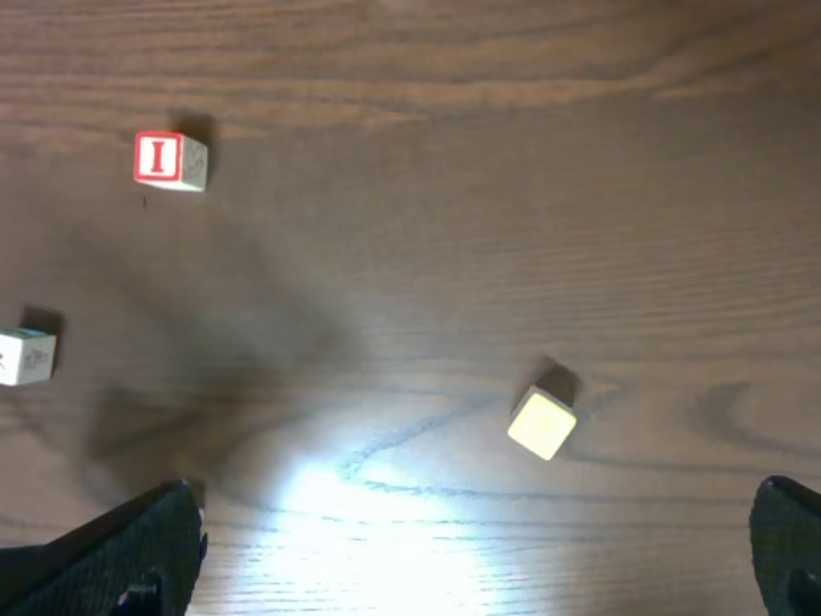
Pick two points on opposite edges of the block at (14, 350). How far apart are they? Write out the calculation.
Actual span ≈ 3.7 cm
Endpoints: (10, 385), (18, 328)
Span in the image = √((18 - 10)² + (385 - 328)²) = 58 px
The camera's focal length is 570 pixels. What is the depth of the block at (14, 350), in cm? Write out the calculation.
Distance from the camera = focal length · actual span / span in the image = 570 · 3.7 / 58 = 36.4 cm
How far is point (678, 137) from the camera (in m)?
0.351
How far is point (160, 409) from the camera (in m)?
0.382
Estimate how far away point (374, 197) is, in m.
0.366
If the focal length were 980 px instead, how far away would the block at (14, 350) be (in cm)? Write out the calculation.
Distance from the camera = focal length · actual span / span in the image = 980 · 3.7 / 58 = 62.5 cm
